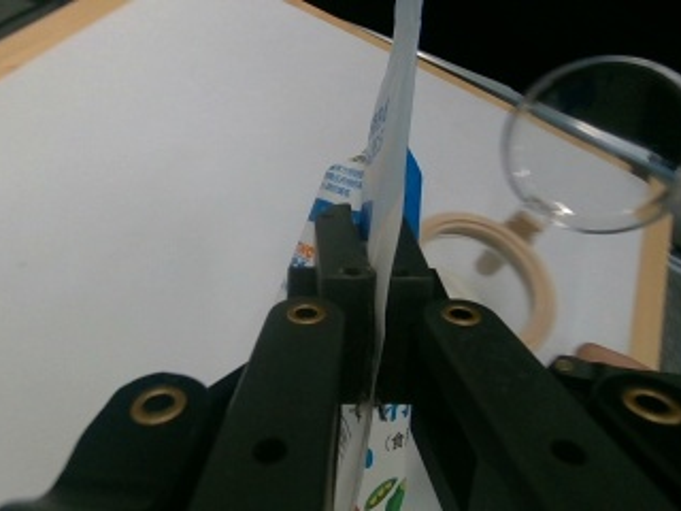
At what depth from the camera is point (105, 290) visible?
0.892 feet

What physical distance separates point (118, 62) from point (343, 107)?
192mm

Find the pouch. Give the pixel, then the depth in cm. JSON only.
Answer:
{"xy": [390, 179], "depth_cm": 9.6}

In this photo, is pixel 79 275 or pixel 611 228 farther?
pixel 79 275

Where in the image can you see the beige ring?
(516, 265)

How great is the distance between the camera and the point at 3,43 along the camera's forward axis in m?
0.37

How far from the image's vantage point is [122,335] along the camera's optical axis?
26.1 centimetres

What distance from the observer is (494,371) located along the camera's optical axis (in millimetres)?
65

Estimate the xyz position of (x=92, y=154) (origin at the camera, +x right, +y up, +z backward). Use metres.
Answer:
(-0.177, 0.072, -0.321)

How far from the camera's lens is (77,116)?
0.34 meters

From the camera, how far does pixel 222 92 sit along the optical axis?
1.248 ft

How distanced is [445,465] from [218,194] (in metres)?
0.28

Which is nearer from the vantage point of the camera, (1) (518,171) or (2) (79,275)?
(1) (518,171)

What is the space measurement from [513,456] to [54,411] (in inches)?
10.01

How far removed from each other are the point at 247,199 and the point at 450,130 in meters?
0.20

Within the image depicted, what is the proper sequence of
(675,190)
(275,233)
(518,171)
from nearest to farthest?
(675,190)
(518,171)
(275,233)

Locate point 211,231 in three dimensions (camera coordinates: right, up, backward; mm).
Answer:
(-88, 17, -310)

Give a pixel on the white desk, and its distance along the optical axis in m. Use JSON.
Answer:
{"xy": [90, 192], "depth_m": 0.305}

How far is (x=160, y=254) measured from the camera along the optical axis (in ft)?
0.96

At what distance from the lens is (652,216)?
0.20 m
